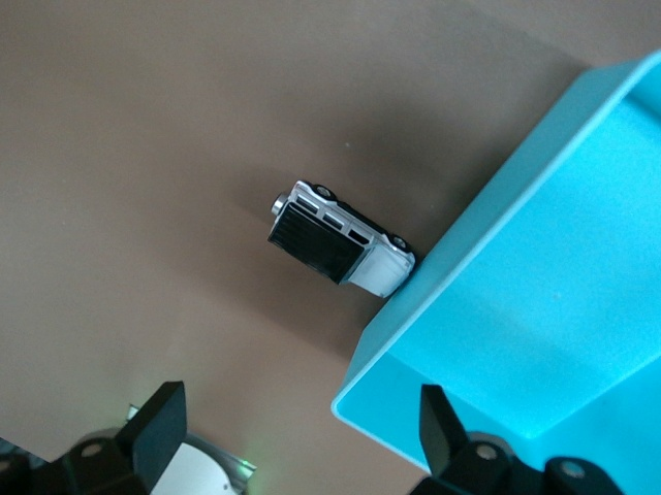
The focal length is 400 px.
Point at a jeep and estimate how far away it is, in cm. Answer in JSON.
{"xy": [342, 239], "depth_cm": 31.4}
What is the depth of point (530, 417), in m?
0.410
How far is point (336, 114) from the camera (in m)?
0.323
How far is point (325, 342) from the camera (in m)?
0.429
